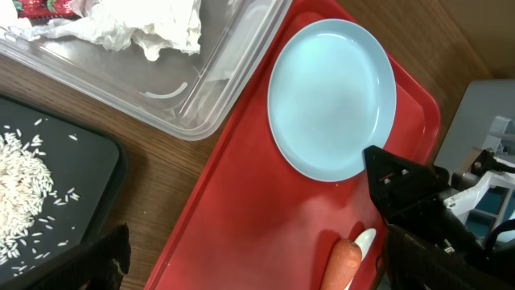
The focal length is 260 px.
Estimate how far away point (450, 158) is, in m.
0.404
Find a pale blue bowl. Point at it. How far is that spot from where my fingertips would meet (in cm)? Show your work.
Where the fingertips would meet: at (255, 238), depth ≈ 9.5 cm
Pale blue bowl: at (333, 96), depth ≈ 31.9 cm
Forward = object depth − fingertip depth = 31.9 − 9.5 = 22.4 cm
Right of the fingertips ≈ 9.3 cm
Down from the fingertips ≈ -9.4 cm
Distance = √(forward² + right² + down²) = √(22.4² + 9.3² + (-9.4)²) = 26.0 cm
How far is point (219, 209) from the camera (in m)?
0.281
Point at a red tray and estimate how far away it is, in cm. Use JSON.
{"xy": [265, 220], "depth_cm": 30.6}
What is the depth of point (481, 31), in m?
0.395
